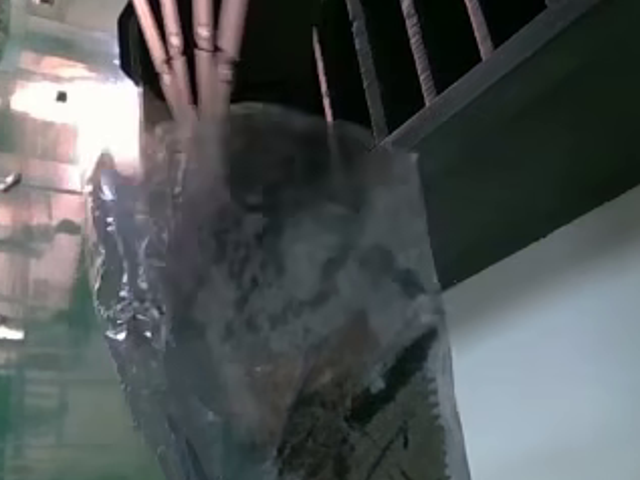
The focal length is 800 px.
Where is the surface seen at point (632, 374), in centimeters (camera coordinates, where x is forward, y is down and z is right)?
(44.5, 7.1, 16.2)

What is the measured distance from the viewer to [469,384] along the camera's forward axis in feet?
1.754

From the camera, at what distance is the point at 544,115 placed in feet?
1.255

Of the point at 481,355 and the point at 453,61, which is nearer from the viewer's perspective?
the point at 453,61

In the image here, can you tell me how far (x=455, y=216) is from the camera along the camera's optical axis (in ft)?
1.511

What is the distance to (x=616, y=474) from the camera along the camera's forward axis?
0.443 m

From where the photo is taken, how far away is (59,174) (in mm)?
4209

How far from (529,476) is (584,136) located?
8.10 inches

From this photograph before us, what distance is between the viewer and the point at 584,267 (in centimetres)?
47.9

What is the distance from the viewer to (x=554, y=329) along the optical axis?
0.489 meters

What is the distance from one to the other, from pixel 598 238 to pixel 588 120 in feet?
0.345

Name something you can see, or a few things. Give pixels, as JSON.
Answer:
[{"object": "graphics card", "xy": [358, 412]}, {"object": "bag", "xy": [279, 313]}]

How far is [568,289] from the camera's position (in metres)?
0.485

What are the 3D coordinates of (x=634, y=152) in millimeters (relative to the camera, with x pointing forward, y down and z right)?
(425, -44, 155)

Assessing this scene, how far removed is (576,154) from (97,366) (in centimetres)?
328.2

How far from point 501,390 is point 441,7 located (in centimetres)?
23.5
